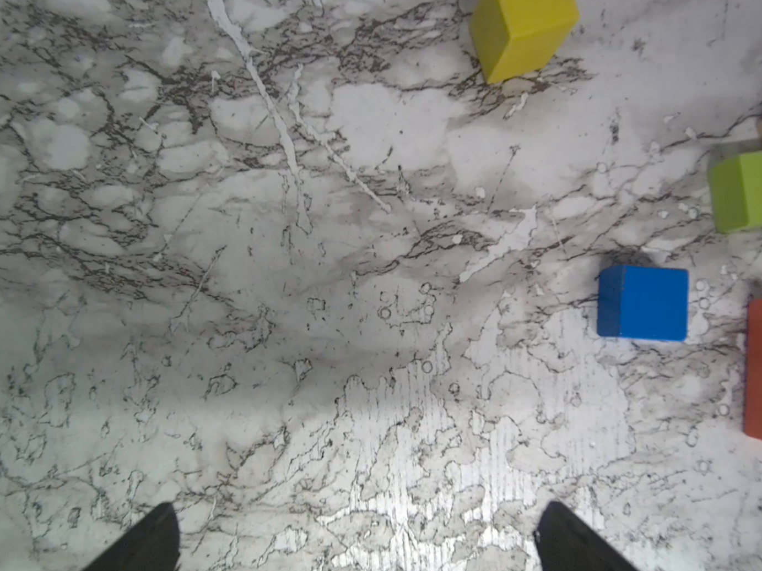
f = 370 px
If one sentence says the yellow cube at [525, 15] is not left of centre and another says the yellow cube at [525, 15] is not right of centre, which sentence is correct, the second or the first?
the first

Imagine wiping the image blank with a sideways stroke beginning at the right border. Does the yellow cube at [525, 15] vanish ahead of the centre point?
yes

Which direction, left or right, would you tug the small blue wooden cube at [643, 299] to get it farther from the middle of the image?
right

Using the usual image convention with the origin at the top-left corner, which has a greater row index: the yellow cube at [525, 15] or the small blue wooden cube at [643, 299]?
the small blue wooden cube

